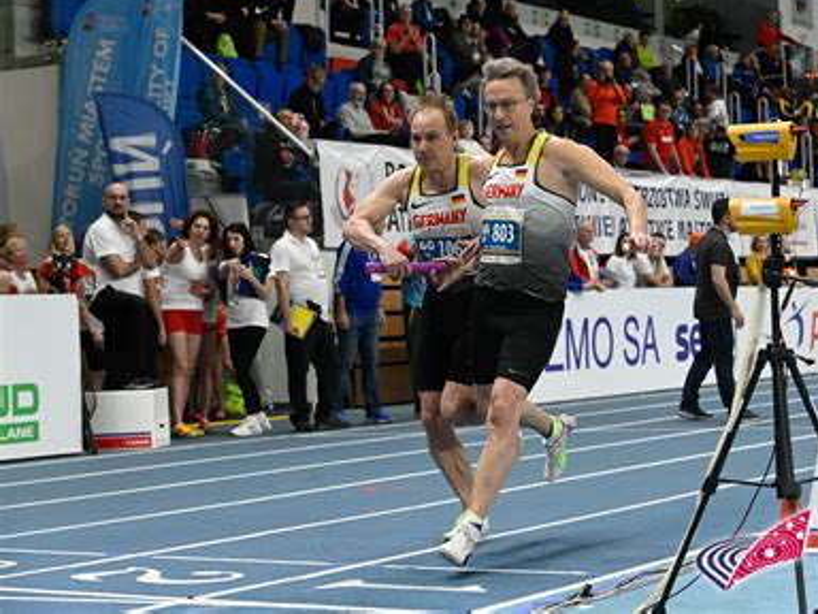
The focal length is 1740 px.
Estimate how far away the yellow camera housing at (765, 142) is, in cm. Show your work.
Endpoints: (730, 142), (796, 137)
Real size ≈ 22.7 cm
Size in the image = √((796 - 730)² + (142 - 137)²) = 66 px
Distance = focal length × real size / size in the image = 1740 × 22.7 / 66 = 598.5 cm
